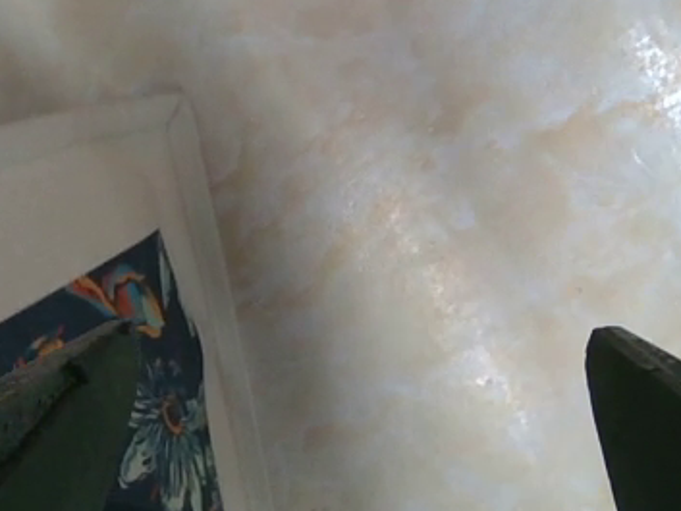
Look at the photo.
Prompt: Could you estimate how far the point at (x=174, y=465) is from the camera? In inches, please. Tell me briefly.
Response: 11.4in.

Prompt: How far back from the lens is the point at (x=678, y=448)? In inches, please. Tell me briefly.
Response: Close to 4.2in.

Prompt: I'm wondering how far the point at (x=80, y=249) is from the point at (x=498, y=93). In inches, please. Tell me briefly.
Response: approx 6.8in

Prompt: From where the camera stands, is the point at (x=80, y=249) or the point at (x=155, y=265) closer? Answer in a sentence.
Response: It's the point at (x=80, y=249).

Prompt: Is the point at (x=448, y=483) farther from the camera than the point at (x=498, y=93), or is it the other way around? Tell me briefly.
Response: The point at (x=448, y=483), I'd say.

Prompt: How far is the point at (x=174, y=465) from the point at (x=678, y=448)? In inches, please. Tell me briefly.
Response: approx 8.6in

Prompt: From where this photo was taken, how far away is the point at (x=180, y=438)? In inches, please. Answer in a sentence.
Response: Its depth is about 11.9in.

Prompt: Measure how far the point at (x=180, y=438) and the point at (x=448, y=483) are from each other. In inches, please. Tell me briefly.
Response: Straight line: 5.1in.

